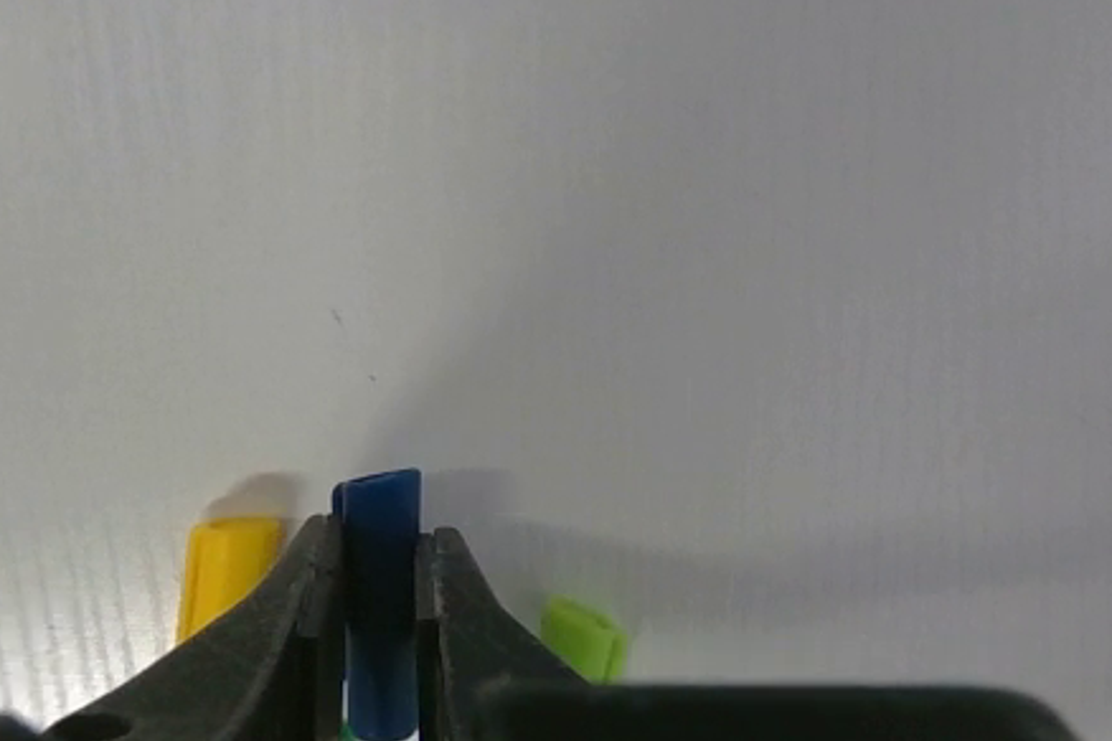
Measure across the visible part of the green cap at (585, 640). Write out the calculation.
Physical size ~ 1.6 cm
Endpoints: (543, 612), (623, 666)
Size in the image = sqrt((623 - 543)**2 + (666 - 612)**2) = 97 px
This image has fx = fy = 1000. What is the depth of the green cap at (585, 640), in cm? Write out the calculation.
Distance from the camera = focal length * physical size / size in the image = 1000 * 1.6 / 97 = 16.5 cm
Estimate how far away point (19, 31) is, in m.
0.151
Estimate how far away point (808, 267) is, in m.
0.151
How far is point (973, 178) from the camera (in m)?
0.148
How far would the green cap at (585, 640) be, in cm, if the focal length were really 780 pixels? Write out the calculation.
Distance from the camera = focal length * physical size / size in the image = 780 * 1.6 / 97 = 12.9 cm
